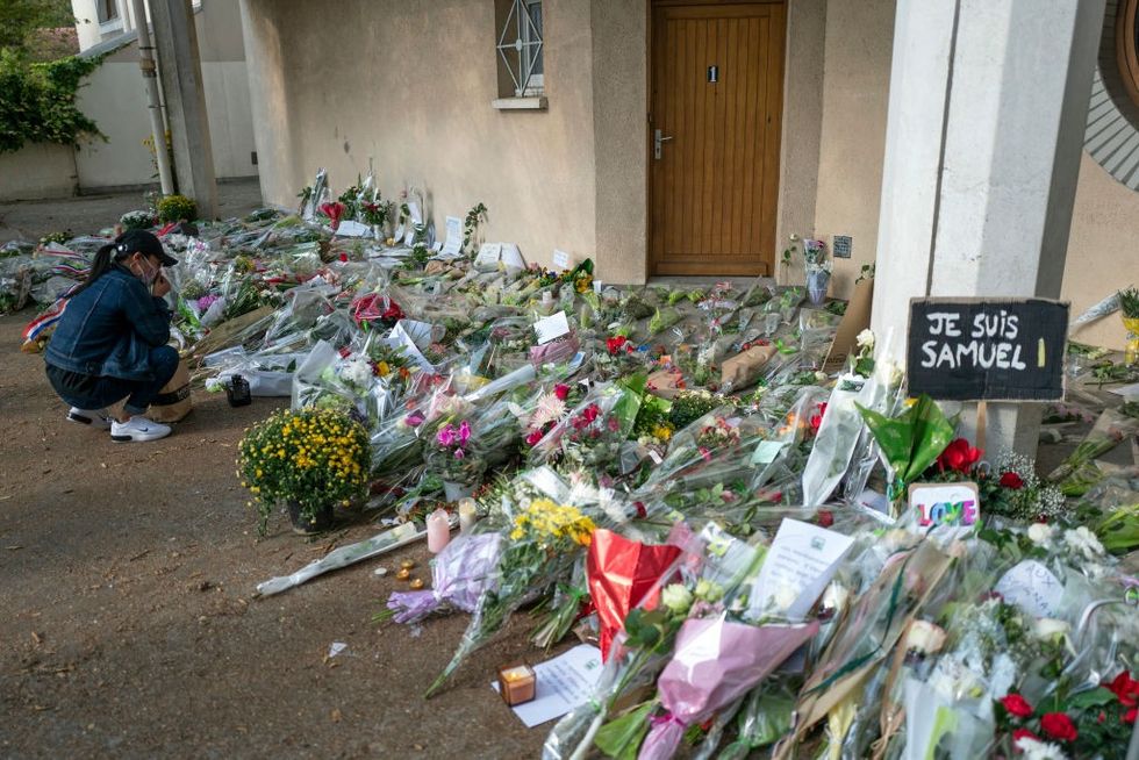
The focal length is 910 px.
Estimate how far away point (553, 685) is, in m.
3.174
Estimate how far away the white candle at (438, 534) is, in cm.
406.6
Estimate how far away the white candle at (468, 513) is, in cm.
399.2
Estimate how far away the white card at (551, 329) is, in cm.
590.6
